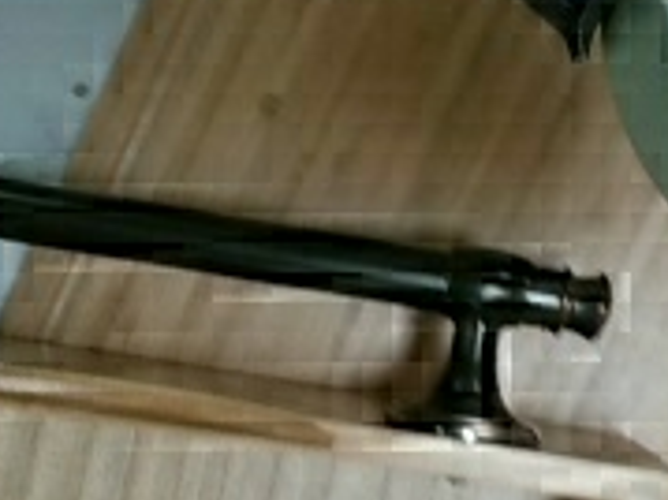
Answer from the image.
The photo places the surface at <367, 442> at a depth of 362 mm.
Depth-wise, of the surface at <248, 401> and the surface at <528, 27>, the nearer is the surface at <248, 401>.
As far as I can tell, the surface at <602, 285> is 389 mm from the camera.
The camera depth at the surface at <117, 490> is 449 mm.
